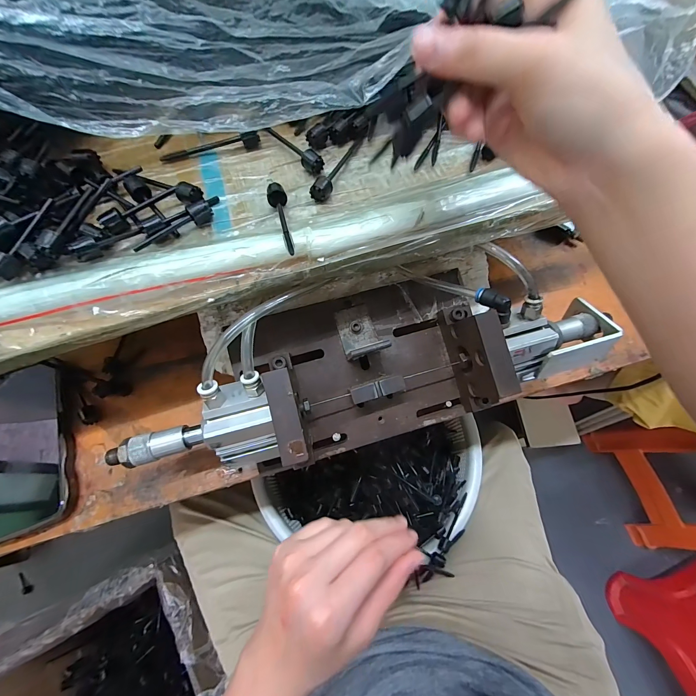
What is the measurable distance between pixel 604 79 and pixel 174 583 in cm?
71.6

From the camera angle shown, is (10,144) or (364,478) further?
(364,478)

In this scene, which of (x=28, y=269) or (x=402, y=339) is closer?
(x=28, y=269)

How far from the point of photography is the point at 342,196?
0.860 ft

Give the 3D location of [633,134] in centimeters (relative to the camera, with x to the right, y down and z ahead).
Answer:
(12.7, -9.5, 13.7)

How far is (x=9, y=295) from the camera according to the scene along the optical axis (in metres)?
0.206

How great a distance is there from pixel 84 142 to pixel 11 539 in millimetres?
359

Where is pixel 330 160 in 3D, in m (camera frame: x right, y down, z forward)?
(-0.015, -0.169, 0.278)

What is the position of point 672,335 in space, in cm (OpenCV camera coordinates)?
(18.4, -0.7, 17.3)

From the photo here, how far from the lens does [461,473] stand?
494 mm

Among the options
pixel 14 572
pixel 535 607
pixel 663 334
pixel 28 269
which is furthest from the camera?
pixel 14 572

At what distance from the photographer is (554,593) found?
37.1 cm

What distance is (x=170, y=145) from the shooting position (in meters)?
0.280

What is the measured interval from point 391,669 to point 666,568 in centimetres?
103.7

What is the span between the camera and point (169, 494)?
0.296m

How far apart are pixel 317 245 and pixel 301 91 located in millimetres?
149

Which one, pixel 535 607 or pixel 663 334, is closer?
pixel 663 334

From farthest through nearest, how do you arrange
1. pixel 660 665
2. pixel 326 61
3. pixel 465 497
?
pixel 660 665 → pixel 465 497 → pixel 326 61

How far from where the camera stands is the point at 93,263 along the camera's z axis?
0.224 meters

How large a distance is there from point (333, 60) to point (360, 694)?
1.844 feet

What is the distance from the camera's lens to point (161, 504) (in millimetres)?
293

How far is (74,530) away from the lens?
0.929 ft

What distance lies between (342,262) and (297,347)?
0.337 ft
